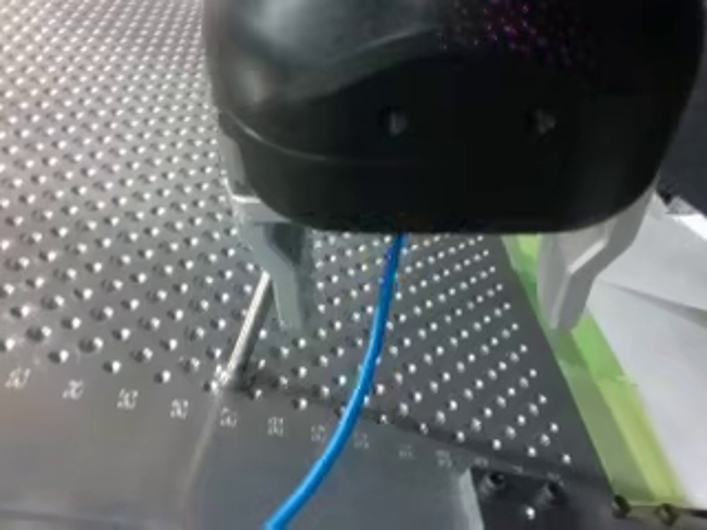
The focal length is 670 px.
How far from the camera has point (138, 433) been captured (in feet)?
0.841

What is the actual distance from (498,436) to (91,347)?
0.193 meters

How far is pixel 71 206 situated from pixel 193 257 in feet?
0.215

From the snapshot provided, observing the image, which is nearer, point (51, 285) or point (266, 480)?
point (266, 480)

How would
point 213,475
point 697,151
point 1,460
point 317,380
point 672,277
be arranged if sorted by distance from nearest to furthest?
point 1,460, point 213,475, point 317,380, point 672,277, point 697,151

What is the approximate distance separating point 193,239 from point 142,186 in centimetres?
5.0

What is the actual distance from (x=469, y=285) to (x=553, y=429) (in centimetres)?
11.3

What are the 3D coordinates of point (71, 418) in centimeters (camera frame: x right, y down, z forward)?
(-10.4, 5.7, 25.1)

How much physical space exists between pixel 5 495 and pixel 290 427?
0.108 meters

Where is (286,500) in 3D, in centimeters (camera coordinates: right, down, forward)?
(-2.6, 9.0, 25.6)

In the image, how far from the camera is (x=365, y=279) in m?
0.395

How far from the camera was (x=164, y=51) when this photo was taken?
54.7 centimetres

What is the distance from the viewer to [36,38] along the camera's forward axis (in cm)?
48.3

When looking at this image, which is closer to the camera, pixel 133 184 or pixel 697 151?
pixel 133 184

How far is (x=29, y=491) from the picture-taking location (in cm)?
22.4

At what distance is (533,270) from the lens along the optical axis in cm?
48.4

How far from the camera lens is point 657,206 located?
79.1 cm

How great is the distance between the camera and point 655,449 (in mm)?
367

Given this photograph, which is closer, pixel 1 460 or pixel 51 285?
pixel 1 460

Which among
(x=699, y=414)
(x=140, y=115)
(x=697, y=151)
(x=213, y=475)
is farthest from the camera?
(x=697, y=151)

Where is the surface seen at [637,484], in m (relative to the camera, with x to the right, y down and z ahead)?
(0.146, 0.113, 0.338)

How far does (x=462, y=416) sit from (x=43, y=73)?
343 mm

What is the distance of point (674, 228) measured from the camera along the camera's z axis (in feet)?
2.409
